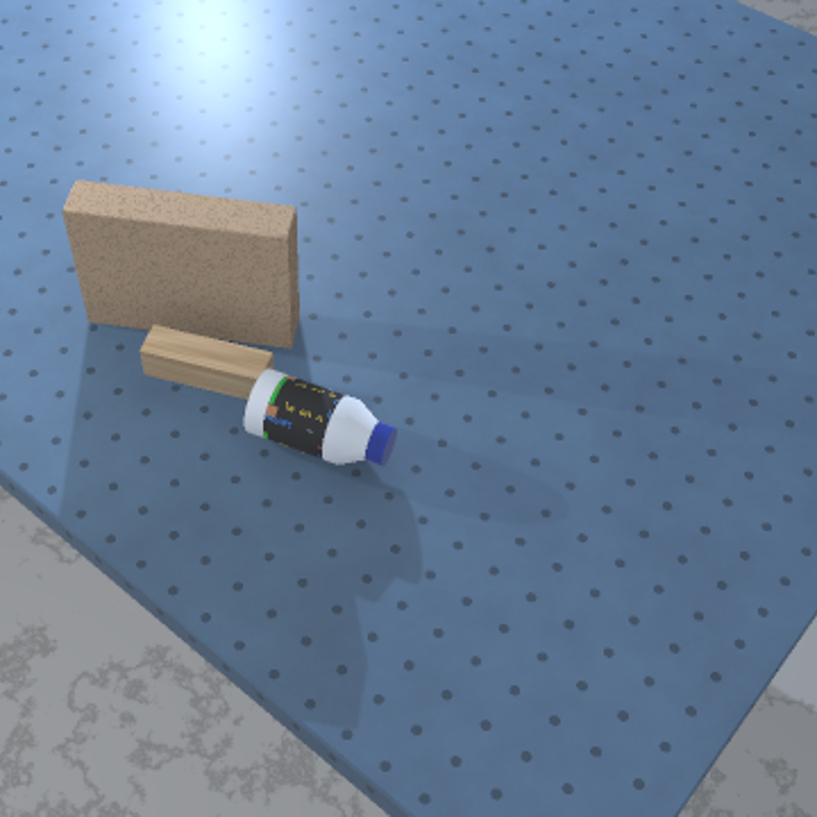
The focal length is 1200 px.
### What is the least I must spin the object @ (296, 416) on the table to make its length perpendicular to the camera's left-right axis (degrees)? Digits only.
72

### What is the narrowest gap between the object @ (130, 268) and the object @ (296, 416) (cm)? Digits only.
4.9

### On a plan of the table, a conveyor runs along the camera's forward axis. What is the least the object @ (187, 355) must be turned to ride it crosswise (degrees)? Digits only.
15

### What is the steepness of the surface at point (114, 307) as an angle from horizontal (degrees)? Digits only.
90

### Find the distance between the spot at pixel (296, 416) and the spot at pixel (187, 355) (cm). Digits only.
10.9

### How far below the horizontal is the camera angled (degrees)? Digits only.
52

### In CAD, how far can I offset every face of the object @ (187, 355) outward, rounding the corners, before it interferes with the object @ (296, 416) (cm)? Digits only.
0.6

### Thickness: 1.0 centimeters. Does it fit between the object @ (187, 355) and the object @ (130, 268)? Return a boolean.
true

